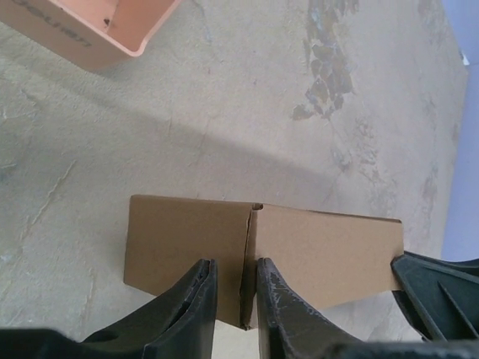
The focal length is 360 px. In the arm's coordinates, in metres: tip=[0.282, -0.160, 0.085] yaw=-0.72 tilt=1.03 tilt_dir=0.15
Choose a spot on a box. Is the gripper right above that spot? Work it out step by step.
Box: pixel (331, 250)
Spot straight below the gripper: (175, 249)
Error right in the picture ≈ 0.070 m
Error up in the picture ≈ -0.005 m
Picture right, in the arm's axes = (cos(yaw), sin(yaw)) = (cos(-0.72), sin(-0.72)) = (0.752, -0.659)
Picture up, in the arm's axes = (-sin(yaw), cos(yaw)) = (0.659, 0.752)
Move = error right × picture right + error up × picture up = 0.070 × (0.752, -0.659) + (-0.005) × (0.659, 0.752) = (0.049, -0.050) m
Target = tip + move = (0.282, -0.160) + (0.049, -0.050) = (0.331, -0.210) m
Distance to move = √(0.049² + (-0.050)²) = 0.070 m
Lined up (within 0.02 m)? 0.070 ≥ 0.02, so no
